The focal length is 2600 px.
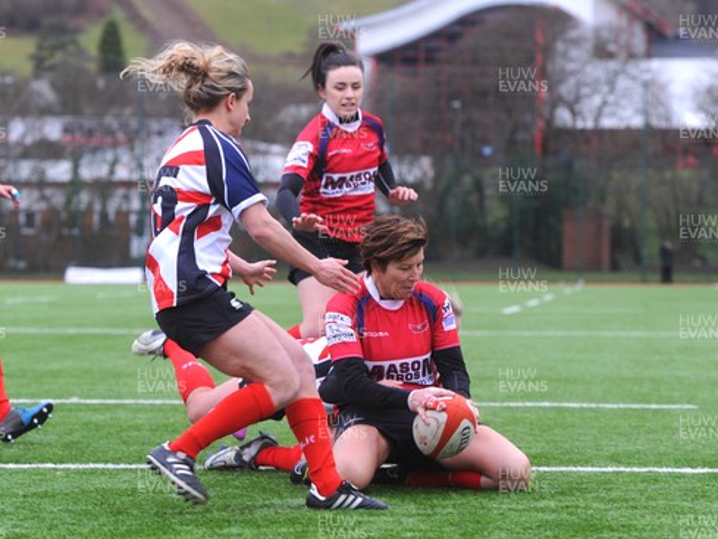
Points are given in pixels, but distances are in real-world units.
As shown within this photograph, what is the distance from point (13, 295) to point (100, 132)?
1653 centimetres

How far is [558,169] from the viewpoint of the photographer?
62822mm

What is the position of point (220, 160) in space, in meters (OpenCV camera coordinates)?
(-0.50, -0.39, 9.44)

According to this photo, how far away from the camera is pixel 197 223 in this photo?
9.55m

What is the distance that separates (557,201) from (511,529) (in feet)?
175

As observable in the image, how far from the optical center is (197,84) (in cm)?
991

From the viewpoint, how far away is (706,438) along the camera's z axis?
13.8 meters

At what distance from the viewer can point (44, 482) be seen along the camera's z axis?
11.0 m

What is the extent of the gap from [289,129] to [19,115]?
21.7 feet

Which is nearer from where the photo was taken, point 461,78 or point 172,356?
point 172,356

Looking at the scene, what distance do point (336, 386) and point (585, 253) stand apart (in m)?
51.6

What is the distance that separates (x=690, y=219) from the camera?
207 ft

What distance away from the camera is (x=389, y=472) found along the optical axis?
11375mm

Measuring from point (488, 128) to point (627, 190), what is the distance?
8631 millimetres

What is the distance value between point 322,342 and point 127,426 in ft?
7.27

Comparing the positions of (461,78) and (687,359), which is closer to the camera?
(687,359)

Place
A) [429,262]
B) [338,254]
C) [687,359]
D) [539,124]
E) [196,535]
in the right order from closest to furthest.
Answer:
[196,535] < [338,254] < [687,359] < [429,262] < [539,124]

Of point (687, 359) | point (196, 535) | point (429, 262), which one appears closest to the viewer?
point (196, 535)

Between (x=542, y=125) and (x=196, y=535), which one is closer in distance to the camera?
(x=196, y=535)

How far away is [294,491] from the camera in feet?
35.8

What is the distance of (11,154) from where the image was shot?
61359 mm

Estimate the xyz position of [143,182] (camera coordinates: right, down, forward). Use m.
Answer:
(-4.76, -1.91, 57.40)

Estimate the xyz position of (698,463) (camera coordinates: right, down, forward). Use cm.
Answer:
(158, 90, 1212)
